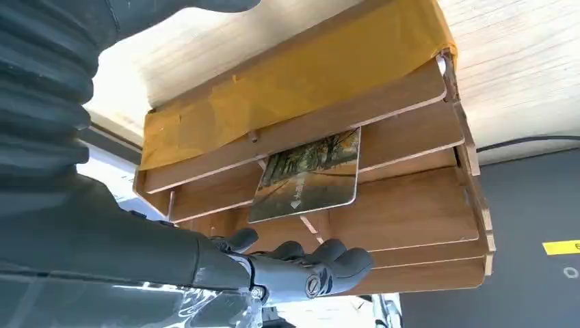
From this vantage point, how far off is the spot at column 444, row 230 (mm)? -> Approximately 189 millimetres.
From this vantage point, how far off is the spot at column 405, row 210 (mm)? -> Approximately 206 millimetres.
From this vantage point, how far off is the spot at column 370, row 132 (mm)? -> Approximately 157 millimetres.
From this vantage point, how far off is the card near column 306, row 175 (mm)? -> Approximately 137 millimetres.
